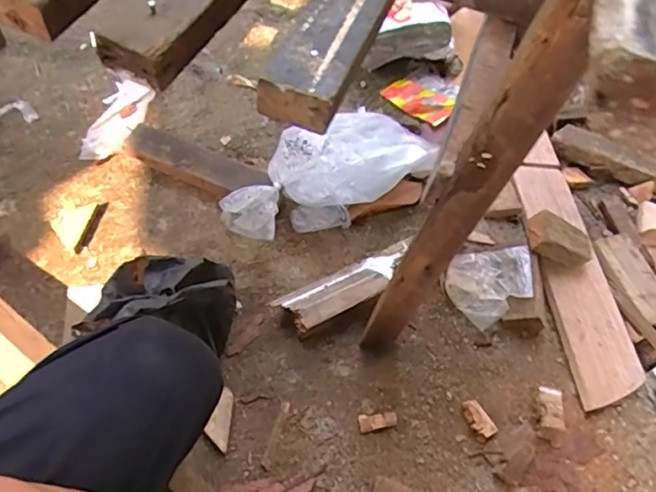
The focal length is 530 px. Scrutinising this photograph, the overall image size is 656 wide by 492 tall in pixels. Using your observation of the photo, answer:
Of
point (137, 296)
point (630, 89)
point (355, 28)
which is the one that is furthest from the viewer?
point (137, 296)

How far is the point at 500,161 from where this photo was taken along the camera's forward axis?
417 millimetres

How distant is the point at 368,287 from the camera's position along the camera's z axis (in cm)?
76.8

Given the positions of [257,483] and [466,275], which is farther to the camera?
[466,275]

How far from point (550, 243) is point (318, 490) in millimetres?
486

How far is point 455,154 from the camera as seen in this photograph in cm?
47.9

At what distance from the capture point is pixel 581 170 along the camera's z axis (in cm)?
103.3

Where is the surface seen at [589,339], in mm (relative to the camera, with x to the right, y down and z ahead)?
(389, 138, 784)

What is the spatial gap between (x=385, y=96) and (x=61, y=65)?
0.64m

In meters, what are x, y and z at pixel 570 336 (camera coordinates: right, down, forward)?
(0.359, 0.134, 0.782)

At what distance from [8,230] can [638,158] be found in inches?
42.58

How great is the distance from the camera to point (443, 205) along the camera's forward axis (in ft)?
1.57

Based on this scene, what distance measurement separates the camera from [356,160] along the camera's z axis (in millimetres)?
794

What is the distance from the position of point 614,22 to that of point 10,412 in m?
0.43

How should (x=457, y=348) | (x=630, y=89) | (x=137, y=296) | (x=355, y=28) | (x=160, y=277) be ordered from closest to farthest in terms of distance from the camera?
1. (x=630, y=89)
2. (x=355, y=28)
3. (x=137, y=296)
4. (x=160, y=277)
5. (x=457, y=348)

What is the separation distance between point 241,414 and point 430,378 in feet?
0.86

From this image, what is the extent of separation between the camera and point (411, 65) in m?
1.13

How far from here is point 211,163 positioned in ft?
2.88

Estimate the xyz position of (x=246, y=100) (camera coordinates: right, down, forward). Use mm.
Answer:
(-154, -275, 997)

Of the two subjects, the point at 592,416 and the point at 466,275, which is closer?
the point at 592,416

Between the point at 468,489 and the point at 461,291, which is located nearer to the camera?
the point at 468,489

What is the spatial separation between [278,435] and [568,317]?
1.534 feet

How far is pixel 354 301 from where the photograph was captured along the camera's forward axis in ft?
2.46
